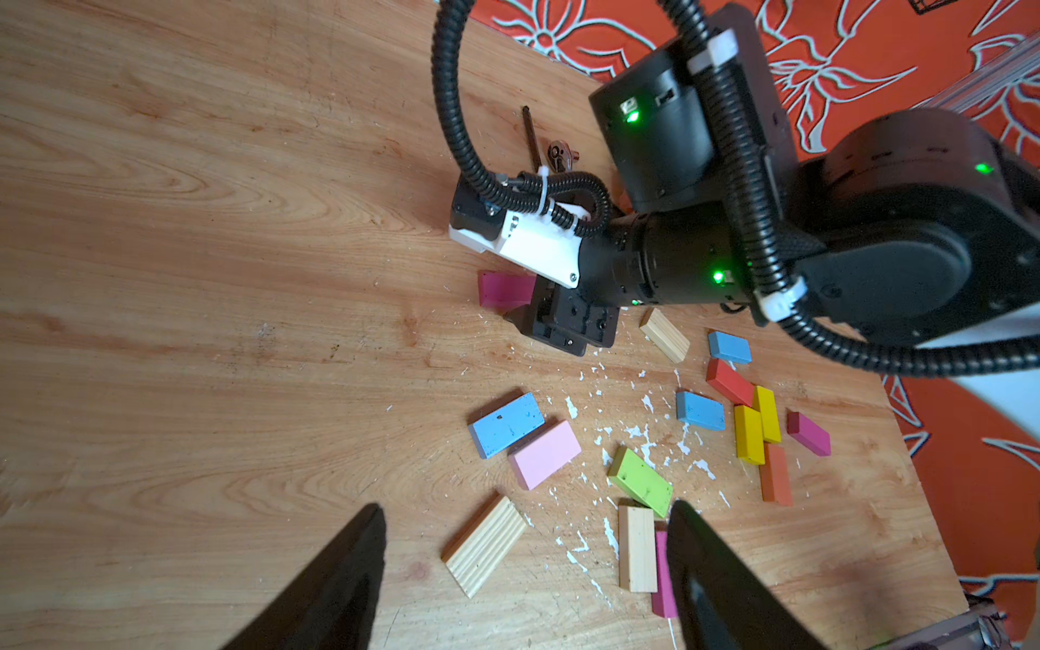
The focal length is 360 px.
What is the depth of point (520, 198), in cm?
19.5
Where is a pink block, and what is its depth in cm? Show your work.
Position in the image: (554, 448)
Edge pixels: (516, 474), (575, 436)
Size in pixels = √((575 − 516)² + (474 − 436)²) = 70 px
Real size ≈ 6.2 cm
Distance = focal length × real size / size in pixels = 360 × 6.2 / 70 = 31.9 cm
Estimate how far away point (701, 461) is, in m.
0.394
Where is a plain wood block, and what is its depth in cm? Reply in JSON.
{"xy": [637, 567], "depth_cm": 30.8}
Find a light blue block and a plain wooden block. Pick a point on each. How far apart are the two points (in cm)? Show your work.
Light blue block: pixel (518, 418), depth ≈ 30.9 cm
Plain wooden block: pixel (655, 326), depth ≈ 41.8 cm
Difference in the image plane ≈ 17.0 cm
Depth difference = 41.8 − 30.9 = 10.9 cm
Straight-line distance = √(difference in the image plane² + depth difference²) = √(17.0² + 10.9²) = 20.2 cm
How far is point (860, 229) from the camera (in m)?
0.140
